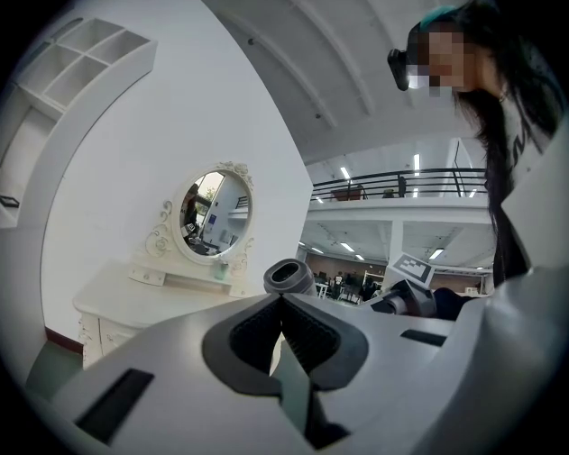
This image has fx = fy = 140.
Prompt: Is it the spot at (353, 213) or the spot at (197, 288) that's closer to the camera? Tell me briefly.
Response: The spot at (197, 288).

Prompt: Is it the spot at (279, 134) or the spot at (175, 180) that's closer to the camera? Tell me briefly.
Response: The spot at (175, 180).

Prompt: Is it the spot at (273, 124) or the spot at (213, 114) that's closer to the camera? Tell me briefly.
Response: The spot at (213, 114).

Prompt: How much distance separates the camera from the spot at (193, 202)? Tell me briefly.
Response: The depth is 696 mm.

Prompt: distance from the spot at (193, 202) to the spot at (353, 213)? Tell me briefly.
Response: Around 3081 mm, point to point.

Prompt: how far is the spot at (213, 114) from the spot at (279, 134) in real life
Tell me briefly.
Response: Estimated: 645 mm.

